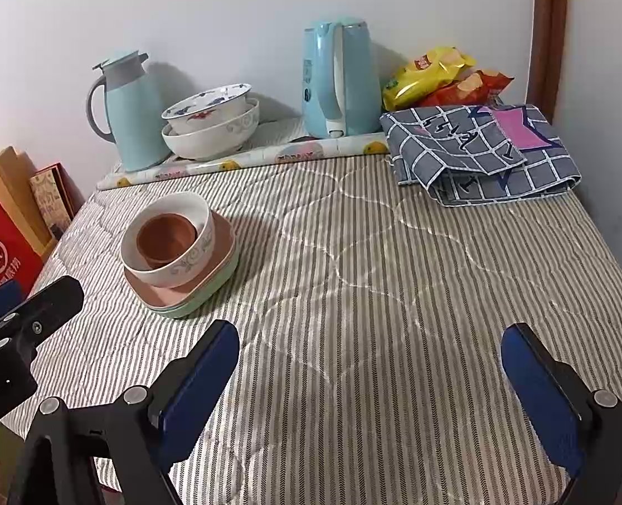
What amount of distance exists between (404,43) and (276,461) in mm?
694

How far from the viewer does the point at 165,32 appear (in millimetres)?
569

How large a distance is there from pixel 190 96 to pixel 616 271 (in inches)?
32.48

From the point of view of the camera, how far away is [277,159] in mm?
543

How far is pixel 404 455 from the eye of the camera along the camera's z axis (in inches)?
9.16

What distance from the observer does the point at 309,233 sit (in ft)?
1.402

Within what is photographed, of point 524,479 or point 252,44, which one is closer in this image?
point 524,479

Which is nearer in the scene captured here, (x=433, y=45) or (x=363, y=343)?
(x=363, y=343)

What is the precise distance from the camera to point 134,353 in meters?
0.346

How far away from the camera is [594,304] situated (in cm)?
26.9

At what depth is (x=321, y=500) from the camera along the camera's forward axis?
22.0cm

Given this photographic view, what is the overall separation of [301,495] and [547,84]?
801 mm

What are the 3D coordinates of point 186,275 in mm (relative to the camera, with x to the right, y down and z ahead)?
(-133, 26, 350)

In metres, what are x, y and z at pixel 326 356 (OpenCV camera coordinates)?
(0.012, 0.096, 0.308)

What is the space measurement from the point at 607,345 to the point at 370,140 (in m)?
0.435

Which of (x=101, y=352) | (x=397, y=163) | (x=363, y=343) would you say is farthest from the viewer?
(x=397, y=163)

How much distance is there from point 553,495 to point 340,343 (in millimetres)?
240

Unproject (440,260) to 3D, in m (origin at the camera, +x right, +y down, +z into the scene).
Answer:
(0.141, 0.010, 0.360)

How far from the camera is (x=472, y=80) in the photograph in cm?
45.1

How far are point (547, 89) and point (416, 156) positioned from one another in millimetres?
439

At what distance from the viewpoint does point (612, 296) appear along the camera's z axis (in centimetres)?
26.7

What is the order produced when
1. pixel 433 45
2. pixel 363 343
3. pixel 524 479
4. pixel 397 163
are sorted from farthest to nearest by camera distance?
pixel 433 45 > pixel 397 163 > pixel 363 343 > pixel 524 479

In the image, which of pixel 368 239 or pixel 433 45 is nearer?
pixel 368 239
